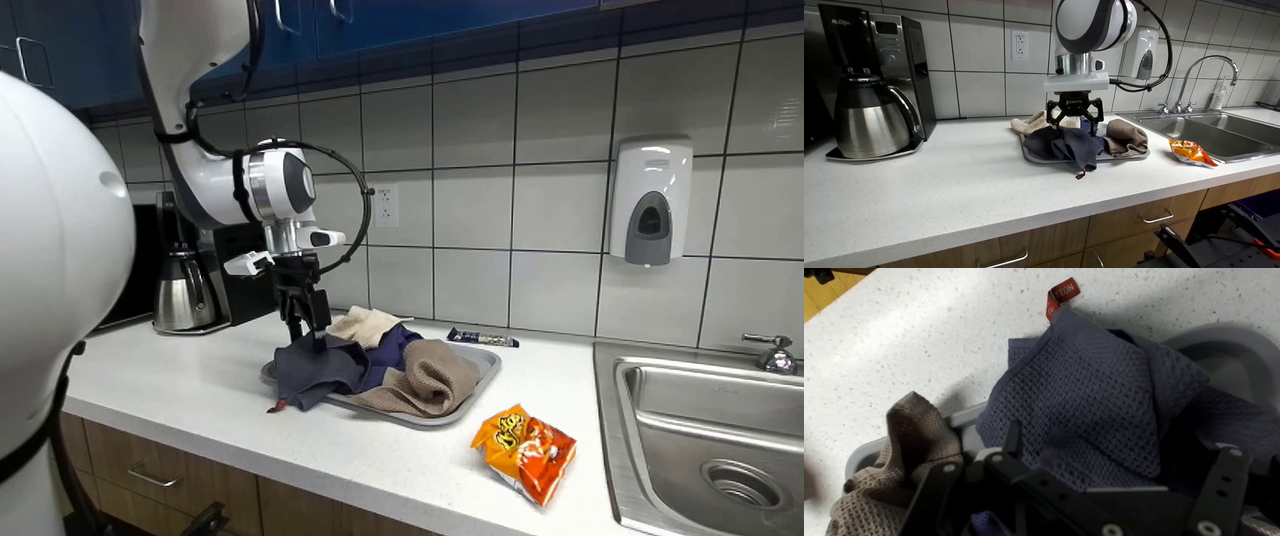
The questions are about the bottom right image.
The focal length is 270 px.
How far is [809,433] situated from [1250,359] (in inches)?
16.51

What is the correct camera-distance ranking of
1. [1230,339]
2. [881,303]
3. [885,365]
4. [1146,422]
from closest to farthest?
[1146,422] → [1230,339] → [881,303] → [885,365]

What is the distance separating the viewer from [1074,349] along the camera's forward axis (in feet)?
0.566

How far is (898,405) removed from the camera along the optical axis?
207mm

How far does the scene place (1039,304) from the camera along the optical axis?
0.216 metres

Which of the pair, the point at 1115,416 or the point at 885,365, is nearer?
the point at 1115,416

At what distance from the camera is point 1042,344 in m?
0.192

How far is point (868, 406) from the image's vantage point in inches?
10.61

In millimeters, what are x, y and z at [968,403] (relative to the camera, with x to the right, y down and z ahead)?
(-71, 5, 254)

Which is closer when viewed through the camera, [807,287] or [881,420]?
[881,420]

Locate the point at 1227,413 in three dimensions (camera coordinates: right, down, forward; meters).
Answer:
(0.131, 0.010, 0.193)

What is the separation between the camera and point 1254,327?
20.1 centimetres

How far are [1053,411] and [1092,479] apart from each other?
0.153 feet

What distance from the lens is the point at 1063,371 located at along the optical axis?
0.177 metres

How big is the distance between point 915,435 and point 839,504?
76 millimetres

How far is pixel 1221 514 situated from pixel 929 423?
0.712 feet

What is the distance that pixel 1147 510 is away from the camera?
85 millimetres

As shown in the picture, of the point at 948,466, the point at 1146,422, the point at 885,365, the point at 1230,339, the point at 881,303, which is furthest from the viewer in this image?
the point at 885,365

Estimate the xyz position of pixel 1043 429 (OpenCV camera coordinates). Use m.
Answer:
(-0.001, 0.019, 0.173)

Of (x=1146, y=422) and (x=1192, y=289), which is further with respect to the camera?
(x=1192, y=289)

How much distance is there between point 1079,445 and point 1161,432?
0.049 metres

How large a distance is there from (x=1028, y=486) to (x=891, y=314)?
0.711 ft

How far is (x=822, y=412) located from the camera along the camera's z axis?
0.279 metres
